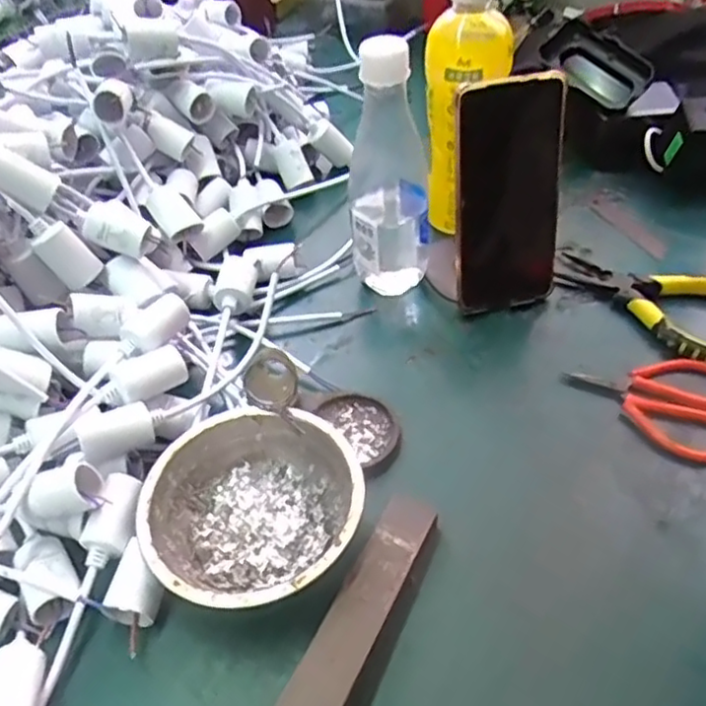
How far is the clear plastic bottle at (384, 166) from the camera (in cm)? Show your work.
Opposite edges: (379, 35), (391, 297)
True span ≈ 19.9 cm
Span in pixels = sqrt((391 - 379)^2 + (297 - 35)^2) = 262 px
Focal length ≈ 660 px
Distance from the camera = focal length * true span / span in pixels = 660 * 19.9 / 262 = 50.1 cm
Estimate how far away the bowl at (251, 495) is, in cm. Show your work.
Opposite edges: (137, 506), (364, 506)
True span ≈ 13.6 cm
Span in pixels = 364 - 137 = 227 px
Distance from the camera = focal length * true span / span in pixels = 660 * 13.6 / 227 = 39.5 cm
